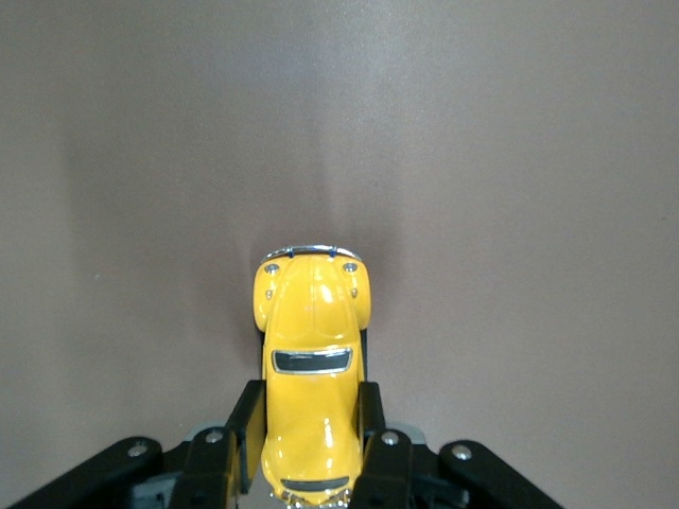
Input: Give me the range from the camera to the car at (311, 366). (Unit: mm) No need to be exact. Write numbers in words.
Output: One hundred forty-eight millimetres
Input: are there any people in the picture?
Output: no, nobody's in view
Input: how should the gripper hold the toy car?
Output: gently by its sides, without scratching the paint
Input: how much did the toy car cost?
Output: i can't tell its price from a photo.
